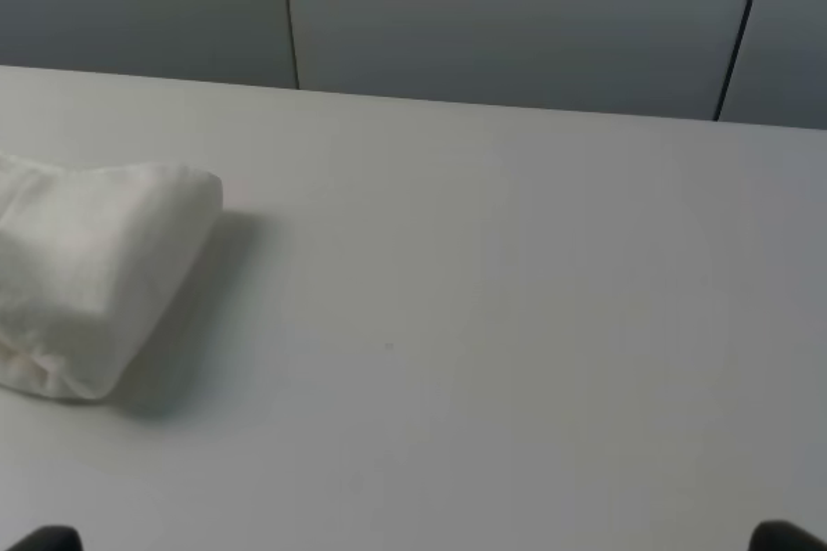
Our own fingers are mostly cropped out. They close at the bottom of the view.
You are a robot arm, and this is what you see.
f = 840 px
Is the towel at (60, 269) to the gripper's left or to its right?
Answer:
left
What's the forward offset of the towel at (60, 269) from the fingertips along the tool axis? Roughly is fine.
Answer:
35 centimeters
